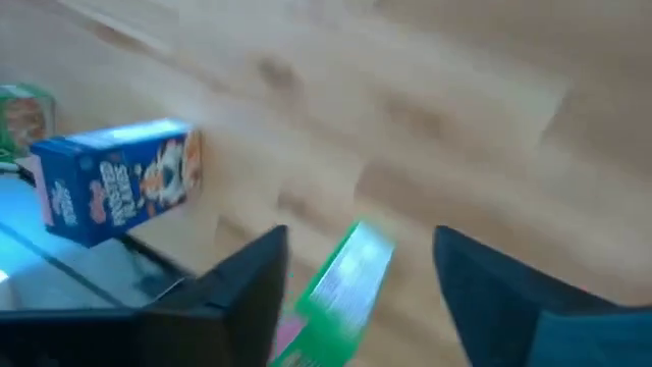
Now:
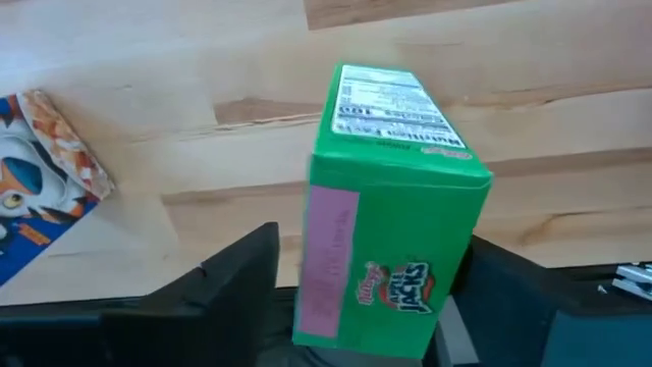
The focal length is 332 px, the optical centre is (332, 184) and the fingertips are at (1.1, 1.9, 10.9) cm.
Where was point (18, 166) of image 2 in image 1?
[166, 171]
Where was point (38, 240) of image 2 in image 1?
[151, 213]
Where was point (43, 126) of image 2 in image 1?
[188, 151]
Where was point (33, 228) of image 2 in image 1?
[153, 207]
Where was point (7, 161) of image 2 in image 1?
[164, 167]
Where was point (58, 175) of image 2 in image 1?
[179, 181]
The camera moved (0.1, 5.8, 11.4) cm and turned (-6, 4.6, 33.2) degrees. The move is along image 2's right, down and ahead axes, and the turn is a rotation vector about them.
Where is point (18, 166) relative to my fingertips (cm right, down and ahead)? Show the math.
In image 1: (166, 171)
Lens distortion: small
Corrected for the turn = (166, 171) rotated by (6, -4.6, -33.2) degrees = (145, 241)
Parallax in x = 145 - 18 = 127 px
Pixels from centre = 145 - 332 = -187 px
Depth = (focal length * move right - pixels from centre * move ahead) / parallax = (332 * 0.1 - (-187) * 11.4) / 127 = (33.2 - (-2131.8)) / 127 = 2165 / 127 = 17.0 cm
Right of the camera: about -16.3 cm
Down from the camera: about -0.9 cm
Offset = (right, down, depth) - fingertips = (-16.3, -0.9, 17.0) - (1.1, 1.9, 10.9) = (-17.4, -2.8, 6.1) cm
Would closing now pinch that exact spot? no
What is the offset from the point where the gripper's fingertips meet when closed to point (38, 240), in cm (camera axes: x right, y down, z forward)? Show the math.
In image 1: (151, 213)
Lens distortion: small
Corrected for the turn = (151, 213) rotated by (6, -4.6, -33.2) degrees = (158, 285)
Parallax in x = 158 - 38 = 120 px
Pixels from centre = 158 - 332 = -174 px
Depth = (focal length * move right - pixels from centre * move ahead) / parallax = (332 * 0.1 - (-174) * 11.4) / 120 = (33.2 - (-1983.6)) / 120 = 2016.8 / 120 = 16.8 cm
Right of the camera: about -15.1 cm
Down from the camera: about 2.9 cm
Offset = (right, down, depth) - fingertips = (-15.1, 2.9, 16.8) - (1.1, 1.9, 10.9) = (-16.2, 1.0, 5.9) cm
Would closing now pinch that exact spot? no
